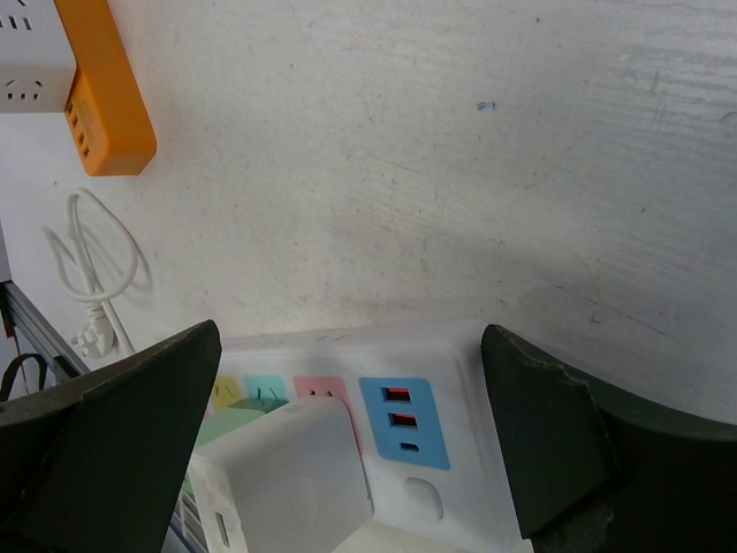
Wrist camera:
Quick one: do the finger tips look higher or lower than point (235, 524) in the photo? higher
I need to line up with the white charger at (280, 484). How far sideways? 2.4 cm to the left
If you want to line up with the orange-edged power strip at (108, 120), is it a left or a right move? left
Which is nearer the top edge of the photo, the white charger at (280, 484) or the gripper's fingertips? the gripper's fingertips
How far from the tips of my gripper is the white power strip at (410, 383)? 2.8 cm
